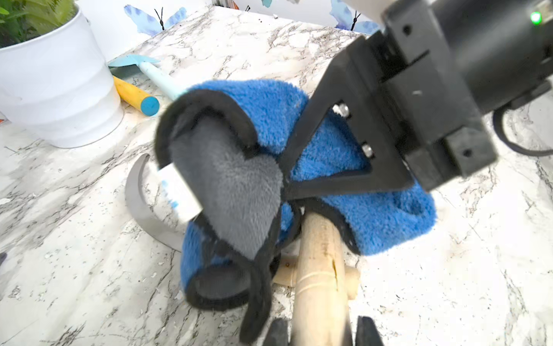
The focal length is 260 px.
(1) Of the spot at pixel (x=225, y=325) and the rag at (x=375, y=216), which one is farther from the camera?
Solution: spot at pixel (x=225, y=325)
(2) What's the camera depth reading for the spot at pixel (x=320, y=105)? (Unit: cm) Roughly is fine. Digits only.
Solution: 11
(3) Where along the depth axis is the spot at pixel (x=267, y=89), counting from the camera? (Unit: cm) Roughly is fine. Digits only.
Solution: 12
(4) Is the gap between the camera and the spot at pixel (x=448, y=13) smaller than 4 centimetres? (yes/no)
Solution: No.
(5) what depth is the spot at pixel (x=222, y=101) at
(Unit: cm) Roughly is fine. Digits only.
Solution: 11
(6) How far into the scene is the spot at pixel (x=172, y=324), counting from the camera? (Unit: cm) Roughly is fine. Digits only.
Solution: 21
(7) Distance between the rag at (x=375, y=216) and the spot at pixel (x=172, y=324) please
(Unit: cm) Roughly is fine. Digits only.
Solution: 18
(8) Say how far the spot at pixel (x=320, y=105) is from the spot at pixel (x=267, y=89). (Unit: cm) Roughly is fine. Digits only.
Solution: 3
